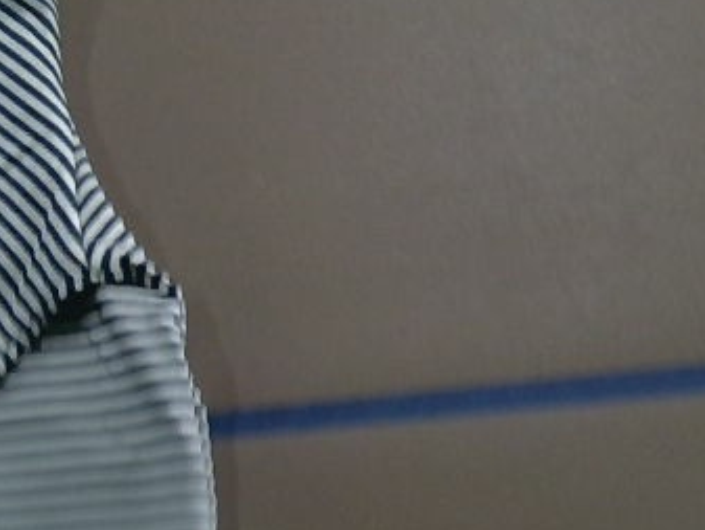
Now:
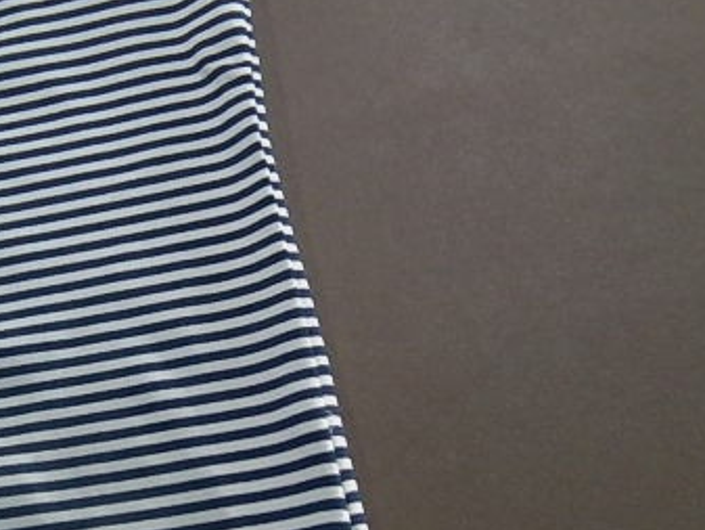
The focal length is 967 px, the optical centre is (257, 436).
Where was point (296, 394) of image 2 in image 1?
out of view
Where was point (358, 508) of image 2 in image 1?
out of view
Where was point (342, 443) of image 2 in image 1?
out of view
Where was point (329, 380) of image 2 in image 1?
out of view
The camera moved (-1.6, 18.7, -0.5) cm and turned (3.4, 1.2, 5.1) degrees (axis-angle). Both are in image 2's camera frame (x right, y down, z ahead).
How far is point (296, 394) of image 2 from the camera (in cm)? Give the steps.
In image 1: out of view, so can't triangulate
Depth ≈ 27.4 cm
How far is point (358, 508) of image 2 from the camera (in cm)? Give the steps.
In image 1: out of view, so can't triangulate
Depth ≈ 26.4 cm
